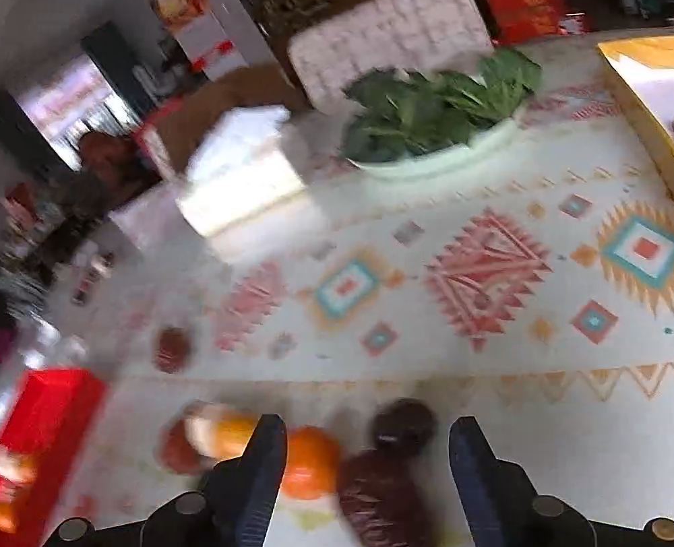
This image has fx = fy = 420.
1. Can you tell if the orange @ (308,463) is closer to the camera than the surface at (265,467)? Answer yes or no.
no
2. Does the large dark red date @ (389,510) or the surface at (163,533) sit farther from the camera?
the large dark red date @ (389,510)
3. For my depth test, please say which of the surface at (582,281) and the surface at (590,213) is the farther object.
the surface at (590,213)
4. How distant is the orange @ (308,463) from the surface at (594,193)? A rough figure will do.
22 cm
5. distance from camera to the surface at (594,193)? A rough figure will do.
22 cm
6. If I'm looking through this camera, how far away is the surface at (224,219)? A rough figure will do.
45 cm
